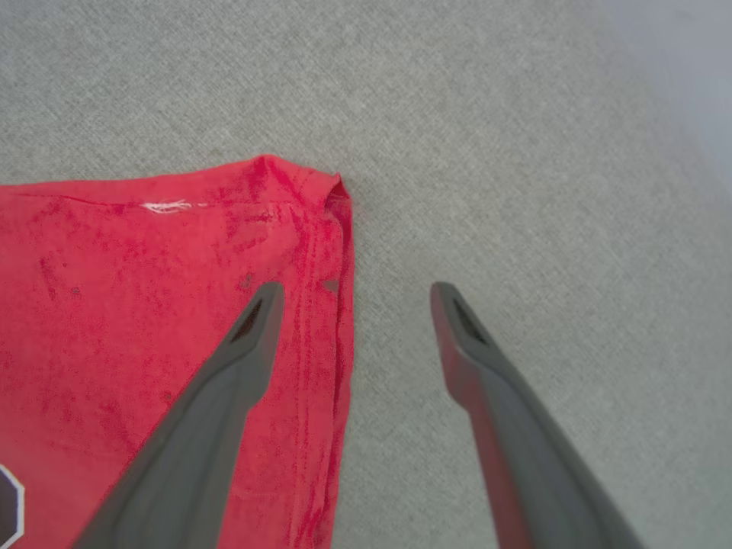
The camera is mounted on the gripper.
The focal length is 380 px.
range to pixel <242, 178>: 160 mm
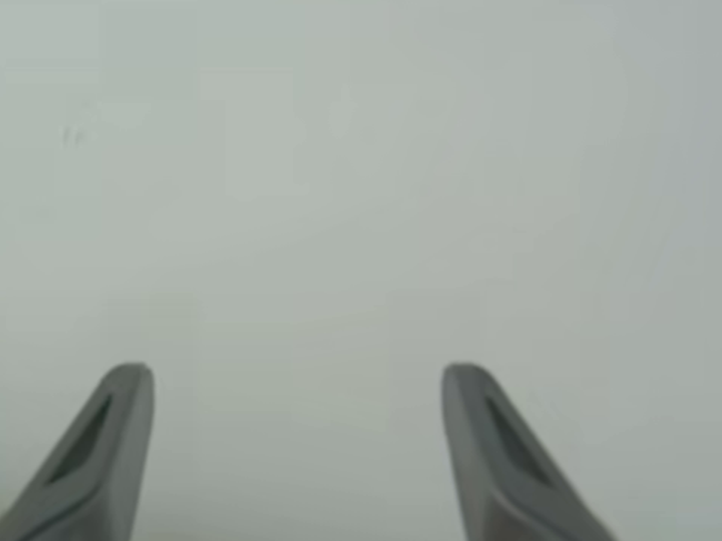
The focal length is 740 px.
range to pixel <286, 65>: 557 mm
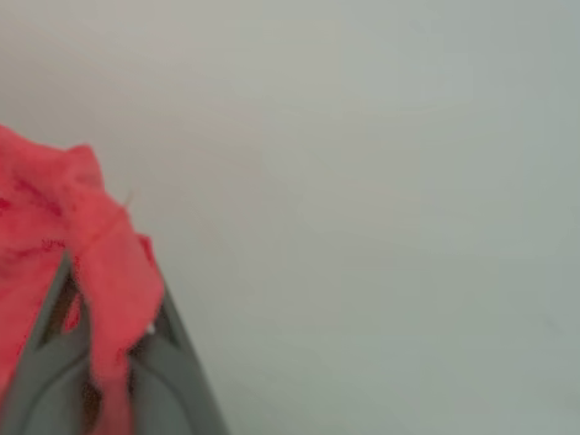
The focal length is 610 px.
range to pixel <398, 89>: 291 mm
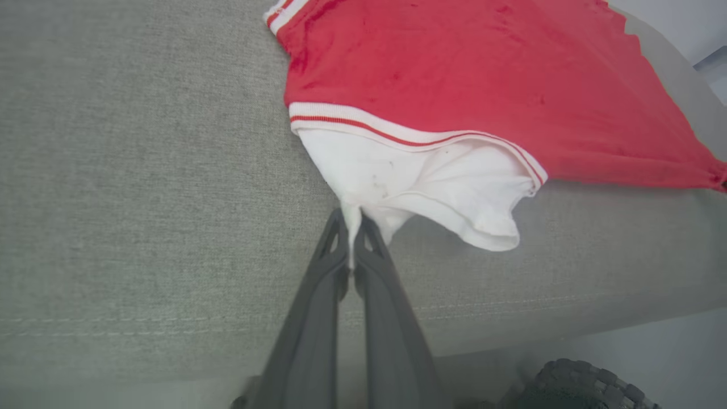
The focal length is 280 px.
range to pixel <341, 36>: 188 mm
